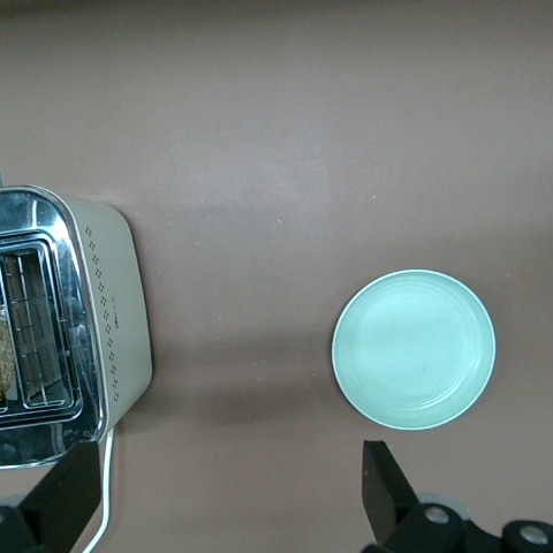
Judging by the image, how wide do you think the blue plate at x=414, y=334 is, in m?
approximately 0.199 metres
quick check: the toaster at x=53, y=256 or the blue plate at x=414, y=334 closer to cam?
the toaster
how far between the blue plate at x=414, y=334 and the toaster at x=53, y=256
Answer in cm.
approximately 41.8 centimetres
